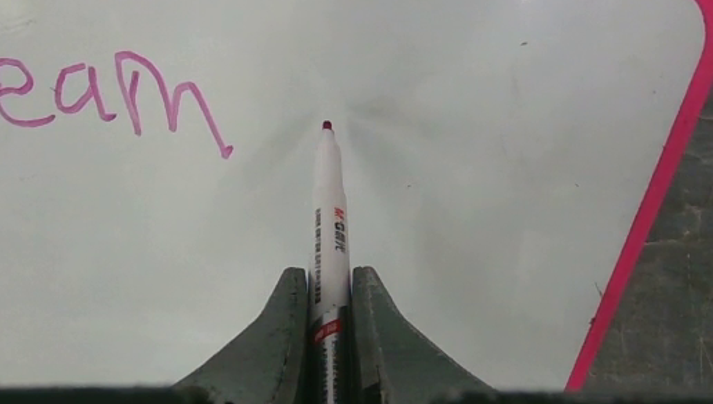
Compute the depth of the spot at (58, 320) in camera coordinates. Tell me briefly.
Roughly 28.8 centimetres from the viewpoint.
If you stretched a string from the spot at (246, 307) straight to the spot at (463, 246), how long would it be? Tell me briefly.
approx 10.1 centimetres
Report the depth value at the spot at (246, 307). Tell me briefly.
26.3 centimetres.
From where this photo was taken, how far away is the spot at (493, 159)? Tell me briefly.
Maybe 20.6 centimetres.
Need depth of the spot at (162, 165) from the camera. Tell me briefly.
22.5 centimetres.
